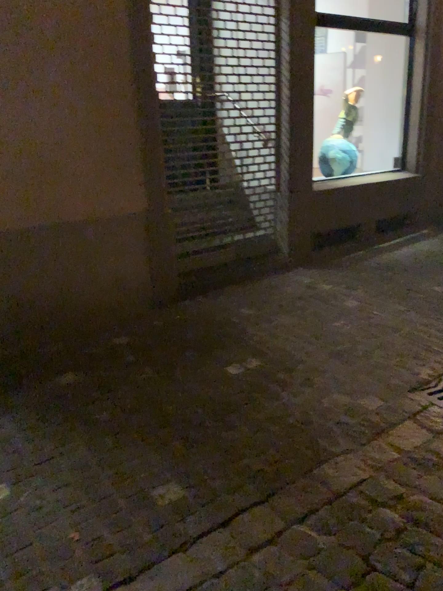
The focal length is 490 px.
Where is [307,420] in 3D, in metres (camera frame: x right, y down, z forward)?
(0.41, 0.62, 2.31)

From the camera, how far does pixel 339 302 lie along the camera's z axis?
11.6ft

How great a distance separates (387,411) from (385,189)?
125 inches

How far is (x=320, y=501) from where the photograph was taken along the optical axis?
6.09 ft

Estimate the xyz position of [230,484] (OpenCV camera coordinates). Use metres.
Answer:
(0.04, 0.79, 1.97)

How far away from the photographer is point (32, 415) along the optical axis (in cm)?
247

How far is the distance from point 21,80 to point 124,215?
1.01 m

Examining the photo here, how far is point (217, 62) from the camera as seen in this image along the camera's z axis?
3709 millimetres

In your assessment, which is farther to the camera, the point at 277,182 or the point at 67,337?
the point at 277,182

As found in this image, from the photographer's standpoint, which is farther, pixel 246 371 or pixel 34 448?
pixel 246 371

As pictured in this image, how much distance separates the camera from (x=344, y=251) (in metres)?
4.61

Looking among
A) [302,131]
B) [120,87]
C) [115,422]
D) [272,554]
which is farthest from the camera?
[302,131]

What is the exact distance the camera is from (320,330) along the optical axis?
10.3ft

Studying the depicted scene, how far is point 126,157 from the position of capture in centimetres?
329

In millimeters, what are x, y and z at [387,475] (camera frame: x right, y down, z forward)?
(664, 741, 1948)

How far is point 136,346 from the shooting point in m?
3.11

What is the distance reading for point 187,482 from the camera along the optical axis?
6.54 ft

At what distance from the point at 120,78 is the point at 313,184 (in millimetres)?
2039

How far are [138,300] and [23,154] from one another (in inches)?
48.9

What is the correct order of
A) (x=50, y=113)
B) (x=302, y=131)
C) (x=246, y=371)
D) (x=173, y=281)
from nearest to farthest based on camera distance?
1. (x=246, y=371)
2. (x=50, y=113)
3. (x=173, y=281)
4. (x=302, y=131)

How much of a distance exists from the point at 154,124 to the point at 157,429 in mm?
2067

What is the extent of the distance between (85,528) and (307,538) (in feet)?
2.64
